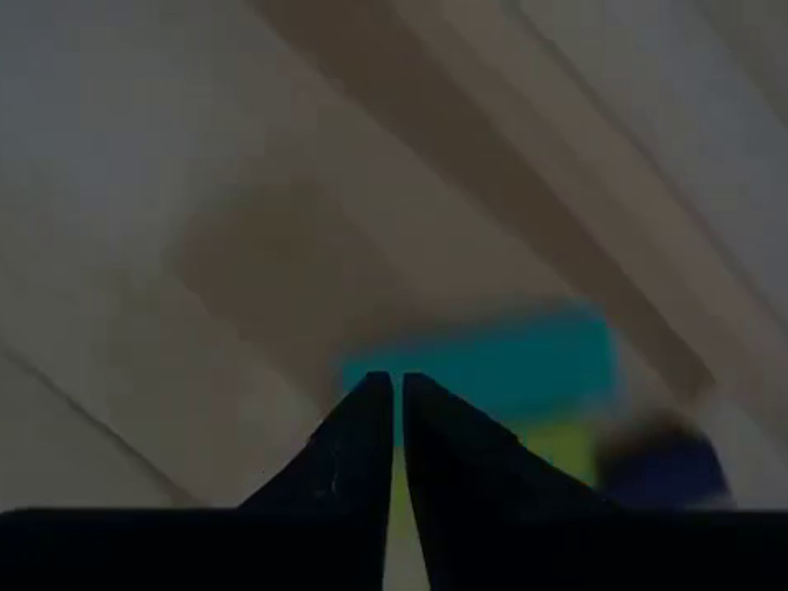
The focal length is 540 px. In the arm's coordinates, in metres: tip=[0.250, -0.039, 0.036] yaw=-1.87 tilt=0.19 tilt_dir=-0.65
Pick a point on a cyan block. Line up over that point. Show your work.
Cyan block: pixel (483, 370)
Where the gripper would land: (372, 330)
Gap right in the picture ≈ 0.031 m
Gap up in the picture ≈ -0.010 m
Picture right, in the arm's axes = (cos(yaw), sin(yaw)) = (cos(-1.87), sin(-1.87)) = (-0.295, -0.956)
Picture up, in the arm's axes = (-sin(yaw), cos(yaw)) = (0.956, -0.295)
Move = gap right × picture right + gap up × picture up = 0.031 × (-0.295, -0.956) + (-0.010) × (0.956, -0.295) = (-0.019, -0.027) m
Target = tip + move = (0.250, -0.039) + (-0.019, -0.027) = (0.231, -0.066) m
Length of the move = √((-0.019)² + (-0.027)²) = 0.033 m
Already lined up (within 0.02 m)? 0.033 ≥ 0.02, so no
